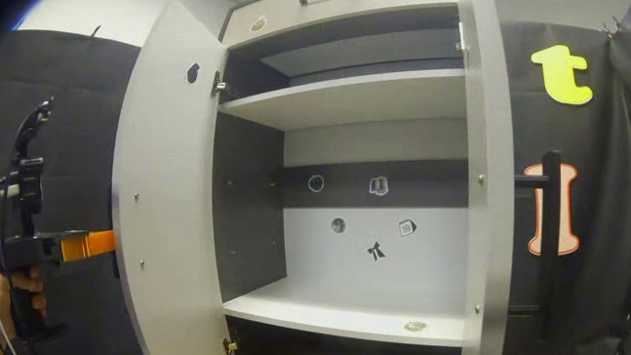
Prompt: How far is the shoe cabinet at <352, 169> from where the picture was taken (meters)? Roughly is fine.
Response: 0.78

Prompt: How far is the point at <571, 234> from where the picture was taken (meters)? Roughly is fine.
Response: 0.70

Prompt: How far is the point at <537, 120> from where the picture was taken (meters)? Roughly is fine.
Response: 0.82

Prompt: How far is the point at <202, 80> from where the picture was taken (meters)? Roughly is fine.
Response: 0.59

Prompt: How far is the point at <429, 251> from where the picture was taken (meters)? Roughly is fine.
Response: 0.67

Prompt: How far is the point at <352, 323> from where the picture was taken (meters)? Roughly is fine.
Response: 0.48

